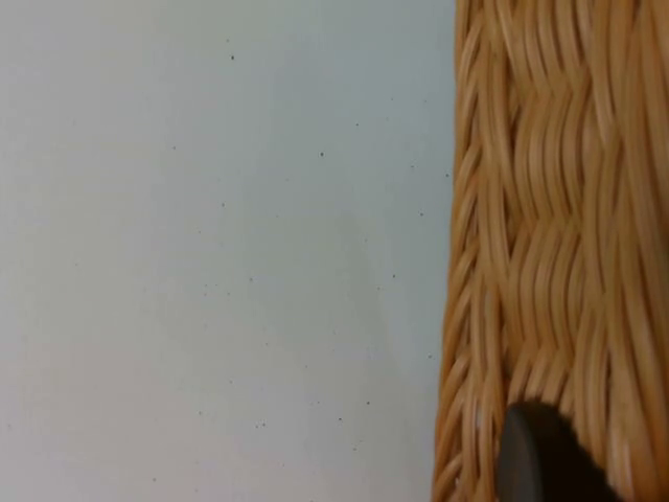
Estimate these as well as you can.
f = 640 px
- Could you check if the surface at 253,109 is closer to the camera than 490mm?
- Yes
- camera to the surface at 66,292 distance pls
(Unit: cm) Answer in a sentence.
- The surface at 66,292 has a depth from the camera of 21.1cm.
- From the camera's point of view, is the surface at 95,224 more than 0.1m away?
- Yes
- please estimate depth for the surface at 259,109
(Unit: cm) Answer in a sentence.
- From the viewpoint of this photo, the surface at 259,109 is 25.5cm away.
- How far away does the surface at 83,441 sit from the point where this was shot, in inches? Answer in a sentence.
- The surface at 83,441 is at a depth of 8.2in.
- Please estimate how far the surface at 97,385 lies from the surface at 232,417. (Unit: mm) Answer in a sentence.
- The surface at 97,385 and the surface at 232,417 sit about 48mm from each other.
